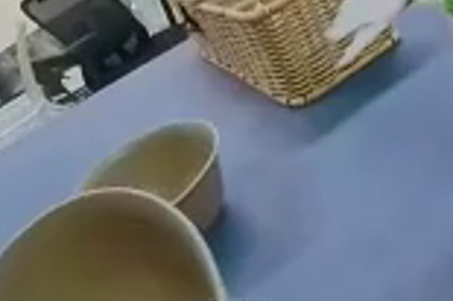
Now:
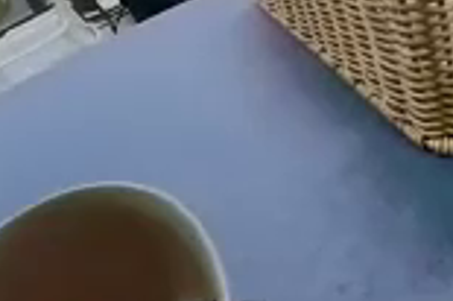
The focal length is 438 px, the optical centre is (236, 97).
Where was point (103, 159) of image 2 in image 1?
[104, 160]
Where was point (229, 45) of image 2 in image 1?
[189, 93]
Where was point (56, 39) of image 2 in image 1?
[30, 120]
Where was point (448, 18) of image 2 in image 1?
[278, 33]
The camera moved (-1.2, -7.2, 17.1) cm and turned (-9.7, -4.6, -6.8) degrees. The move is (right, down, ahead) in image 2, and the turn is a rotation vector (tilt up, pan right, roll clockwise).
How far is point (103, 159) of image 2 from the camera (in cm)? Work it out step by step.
Match in image 1: (104, 160)
Lens distortion: small
Without the rotation = (104, 160) rotated by (9.7, 4.6, 6.8) degrees = (140, 71)
Disparity in y = 71 − 159 = -88 px
Pixels from centre = 71 − 97 = -26 px
Depth = (focal length × move down − pixels from centre × move ahead) / disparity = (438 × (-7.2) − (-26) × 17.1) / (-88) = (-3153.6 − (-444.6)) / (-88) = -2709 / (-88) = 30.8 cm
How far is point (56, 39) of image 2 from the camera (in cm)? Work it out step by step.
Match in image 1: (30, 120)
Lens distortion: too large to triangulate
Depth ≈ 153.3 cm
